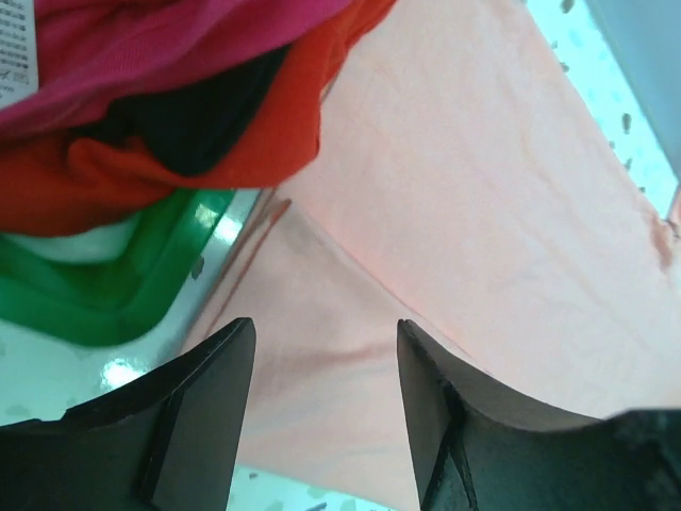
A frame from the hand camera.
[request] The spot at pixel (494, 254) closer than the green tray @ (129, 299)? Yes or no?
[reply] No.
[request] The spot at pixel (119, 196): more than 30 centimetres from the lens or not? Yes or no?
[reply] No.
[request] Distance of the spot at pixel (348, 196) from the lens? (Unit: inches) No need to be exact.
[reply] 9 inches from the camera.
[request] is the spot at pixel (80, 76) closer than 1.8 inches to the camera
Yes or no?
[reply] No.
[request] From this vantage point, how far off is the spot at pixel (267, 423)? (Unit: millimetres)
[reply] Depth: 224 millimetres.
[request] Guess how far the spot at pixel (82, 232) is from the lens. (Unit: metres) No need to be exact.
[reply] The depth is 0.13 metres.
